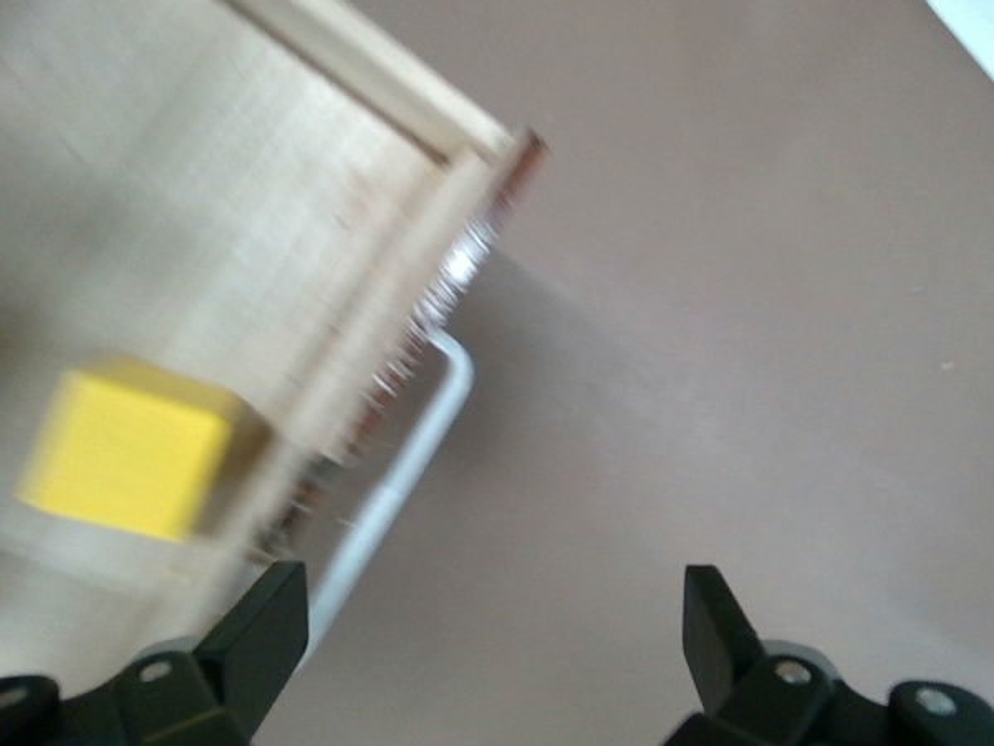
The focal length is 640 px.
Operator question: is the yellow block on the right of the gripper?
no
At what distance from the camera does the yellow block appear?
Roughly 219 mm from the viewpoint.
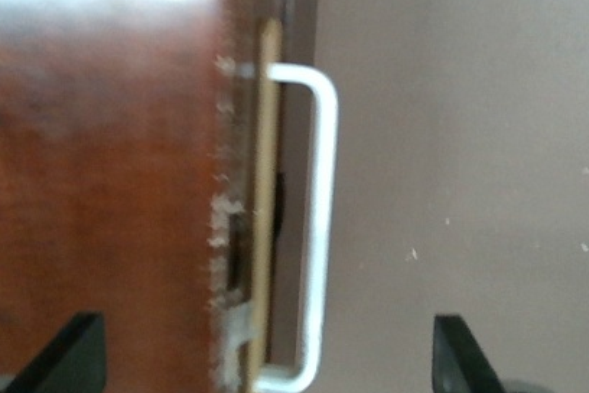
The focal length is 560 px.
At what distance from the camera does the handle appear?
Roughly 282 mm from the viewpoint.
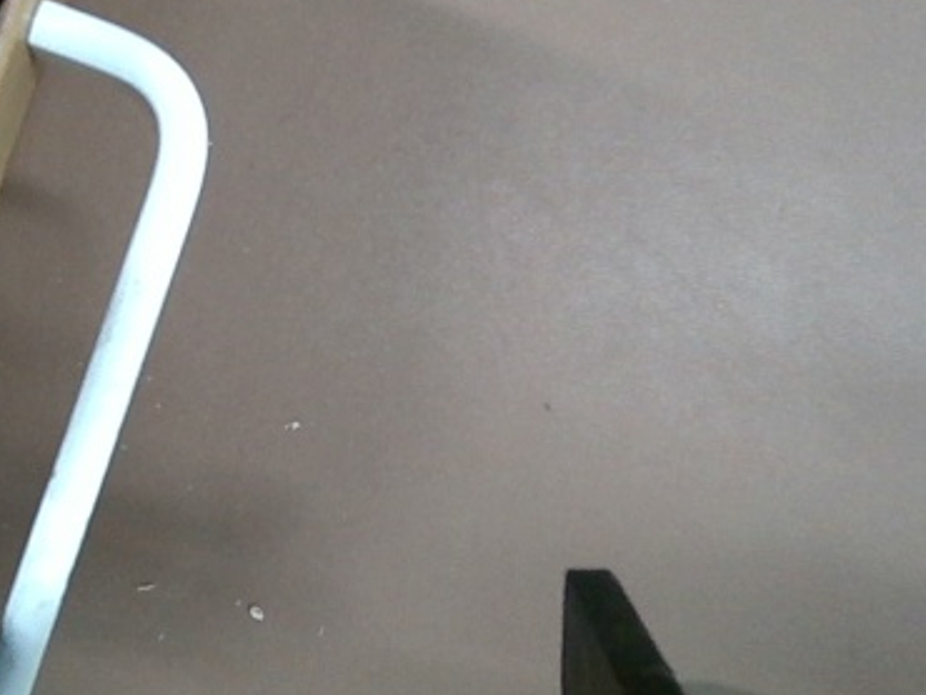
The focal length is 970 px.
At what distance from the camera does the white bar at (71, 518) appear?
Roughly 137 mm from the viewpoint.
